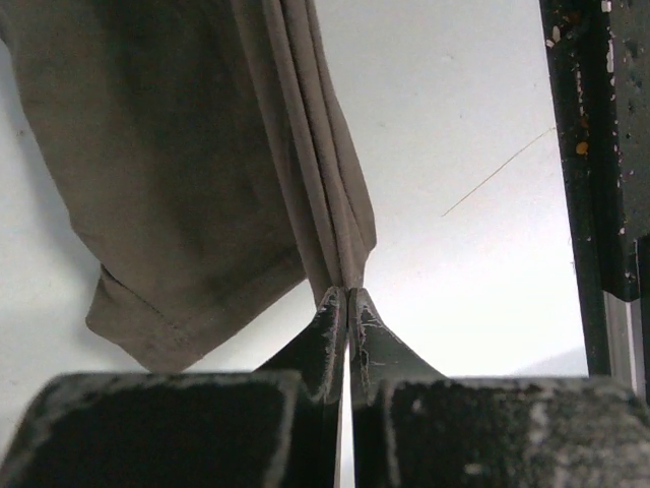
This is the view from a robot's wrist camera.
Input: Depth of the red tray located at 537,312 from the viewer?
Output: Not in the image.
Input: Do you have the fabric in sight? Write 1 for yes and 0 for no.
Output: 1
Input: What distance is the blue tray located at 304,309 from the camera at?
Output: Not in the image.
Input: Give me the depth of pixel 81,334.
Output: 21.5 cm.
